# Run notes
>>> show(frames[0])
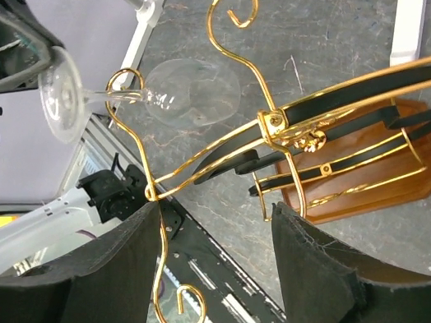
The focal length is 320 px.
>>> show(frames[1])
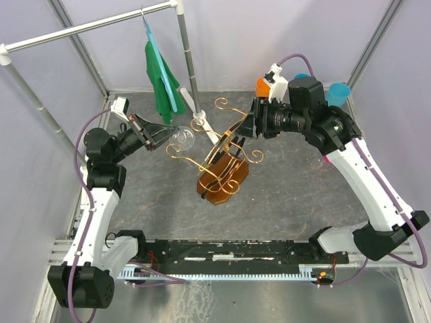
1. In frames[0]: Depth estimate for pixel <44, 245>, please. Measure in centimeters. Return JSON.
{"answer_cm": 50.3}
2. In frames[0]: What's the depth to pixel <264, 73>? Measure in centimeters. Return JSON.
{"answer_cm": 54.4}
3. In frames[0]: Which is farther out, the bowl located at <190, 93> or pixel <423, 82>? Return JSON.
{"answer": "bowl located at <190, 93>"}
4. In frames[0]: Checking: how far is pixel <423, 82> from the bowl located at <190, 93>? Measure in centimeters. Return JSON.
{"answer_cm": 18.0}
